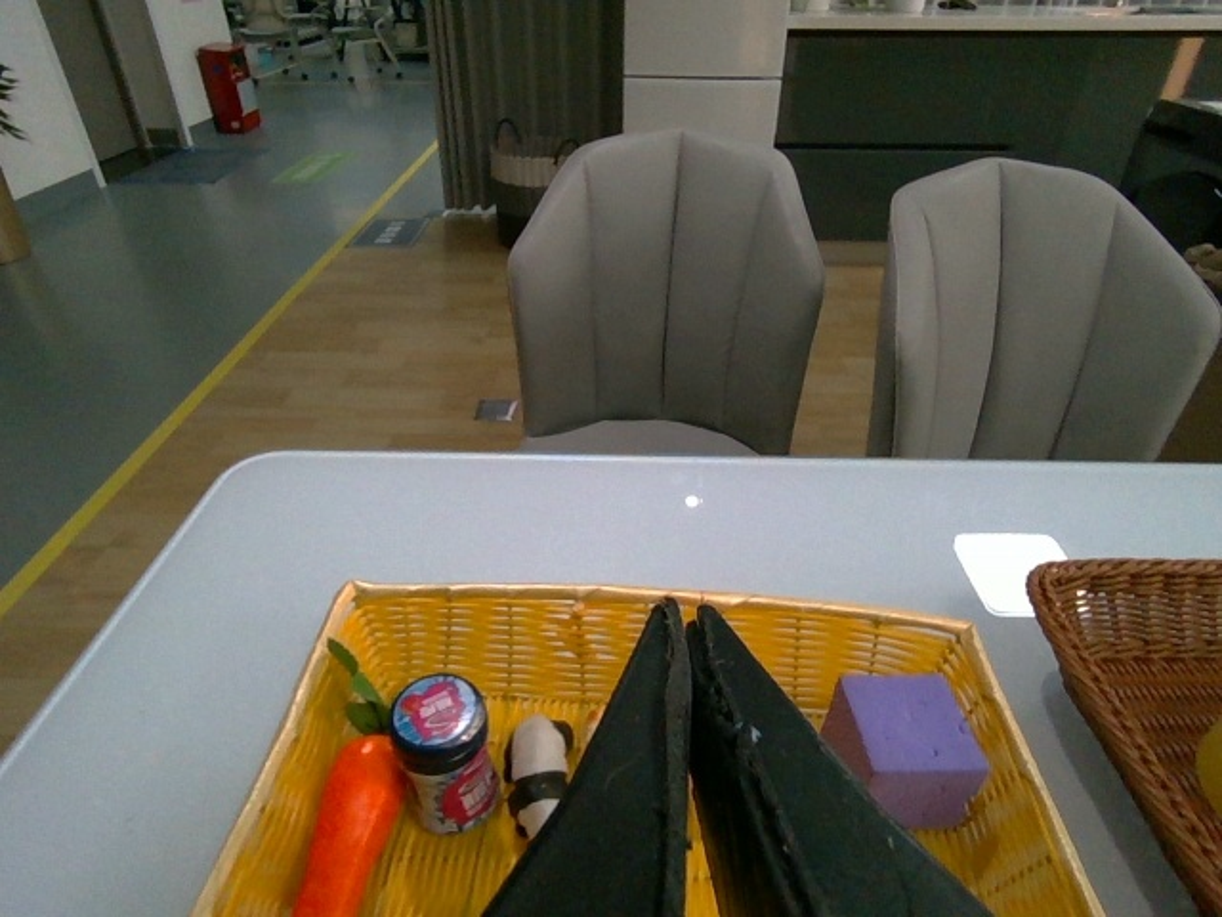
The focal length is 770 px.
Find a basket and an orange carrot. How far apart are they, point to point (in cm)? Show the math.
Basket: at (541, 648), depth ≈ 45.9 cm
Orange carrot: at (367, 782), depth ≈ 37.9 cm
Offset across the image ≈ 9.3 cm
Depth offset = 45.9 − 37.9 = 8.0 cm
Distance = √(offset across the image² + depth offset²) = √(9.3² + 8.0²) = 12.3 cm
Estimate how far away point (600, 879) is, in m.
0.058
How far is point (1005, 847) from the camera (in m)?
0.369
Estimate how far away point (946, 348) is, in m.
0.923
